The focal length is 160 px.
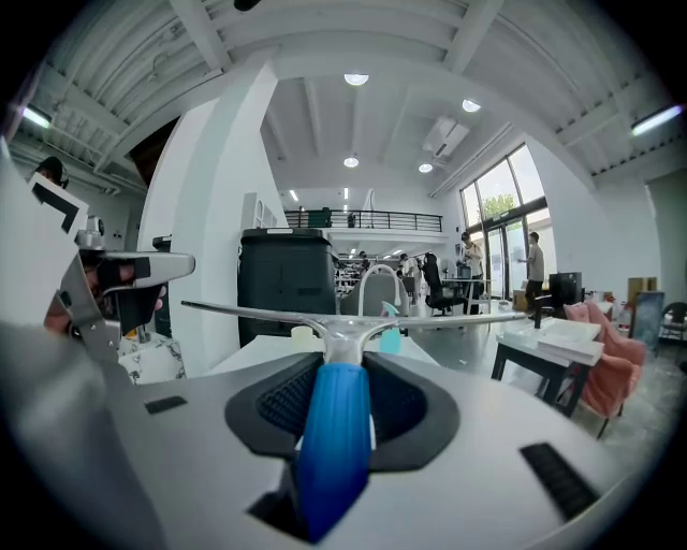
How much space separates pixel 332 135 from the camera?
168.22 inches

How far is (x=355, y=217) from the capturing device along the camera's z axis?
5918 millimetres

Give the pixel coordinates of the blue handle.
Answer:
(335,430)

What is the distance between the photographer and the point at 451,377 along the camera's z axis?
0.061m

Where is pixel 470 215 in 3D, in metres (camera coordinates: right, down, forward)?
(4.416, -1.988, 4.509)

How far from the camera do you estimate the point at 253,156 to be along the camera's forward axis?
6.549 feet

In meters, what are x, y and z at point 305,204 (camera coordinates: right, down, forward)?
(-1.415, -2.693, 5.976)

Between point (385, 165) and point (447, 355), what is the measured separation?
20.346 ft

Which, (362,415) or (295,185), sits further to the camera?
(295,185)

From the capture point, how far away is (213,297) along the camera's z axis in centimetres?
54.5

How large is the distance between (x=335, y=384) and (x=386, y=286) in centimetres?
83.3

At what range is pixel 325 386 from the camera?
0.081 metres

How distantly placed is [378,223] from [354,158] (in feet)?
7.953

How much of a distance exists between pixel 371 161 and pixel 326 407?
263.92 inches

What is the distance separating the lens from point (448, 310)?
7.411ft

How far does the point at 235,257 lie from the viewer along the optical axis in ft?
2.315

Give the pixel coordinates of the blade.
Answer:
(353, 317)

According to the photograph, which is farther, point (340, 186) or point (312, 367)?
point (340, 186)

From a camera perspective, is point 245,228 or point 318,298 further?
point 245,228
